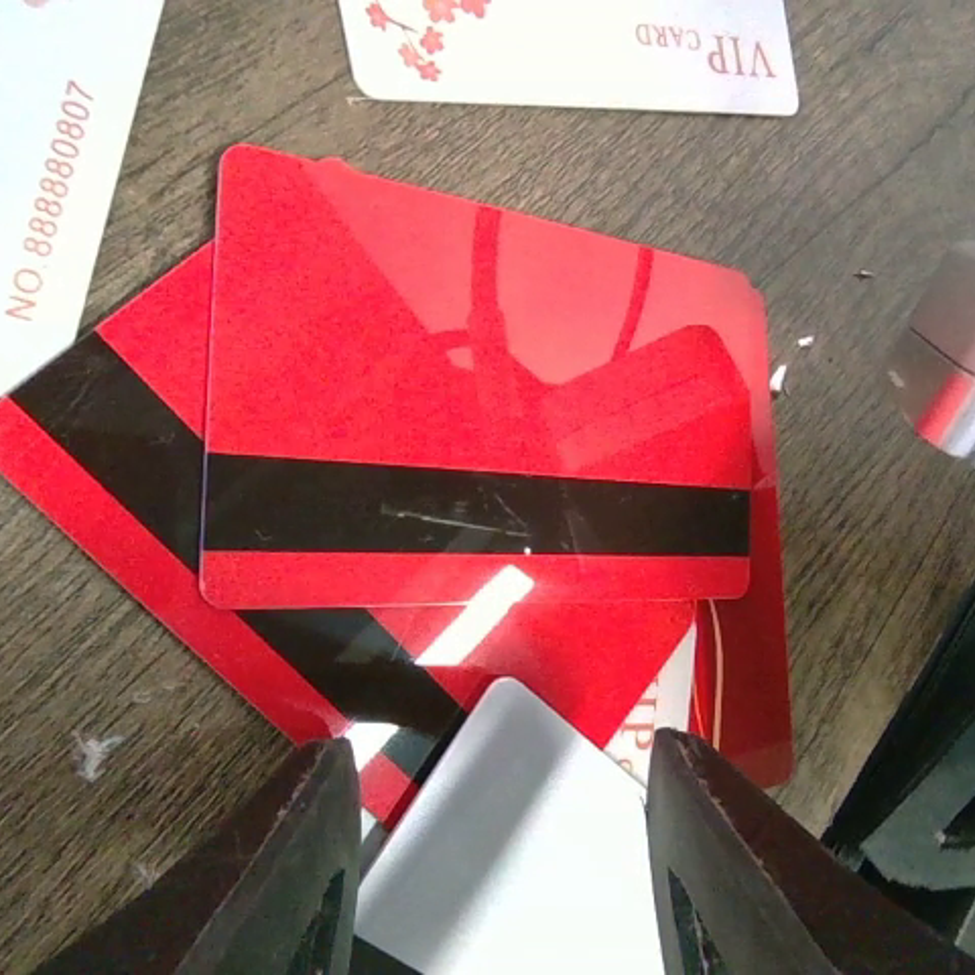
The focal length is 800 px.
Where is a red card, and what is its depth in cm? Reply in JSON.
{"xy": [462, 391], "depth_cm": 10.7}
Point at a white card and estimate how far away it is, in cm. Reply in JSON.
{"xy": [661, 55], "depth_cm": 12.7}
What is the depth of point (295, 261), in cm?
9.6
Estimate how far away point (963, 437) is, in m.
0.084
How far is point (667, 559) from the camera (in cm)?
12.5
